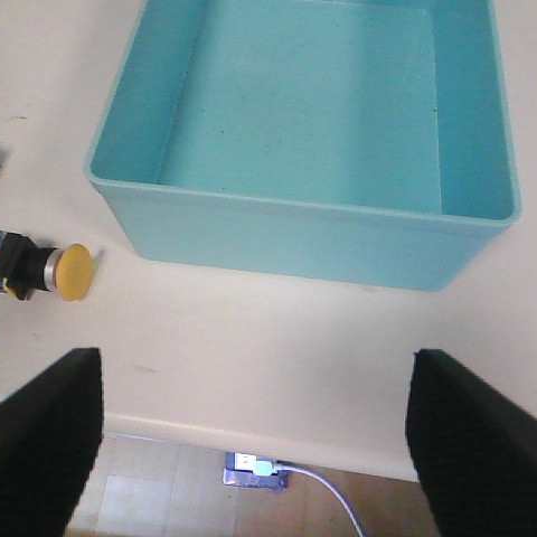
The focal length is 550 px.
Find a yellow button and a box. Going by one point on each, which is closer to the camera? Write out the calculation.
Yellow button: at (74, 271), depth ≈ 36.7 cm
Box: at (312, 139), depth ≈ 45.0 cm
Compare the depths: 36.7 < 45.0
Closer: yellow button
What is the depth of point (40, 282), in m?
0.36
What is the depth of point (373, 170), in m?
0.43
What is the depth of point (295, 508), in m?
1.05
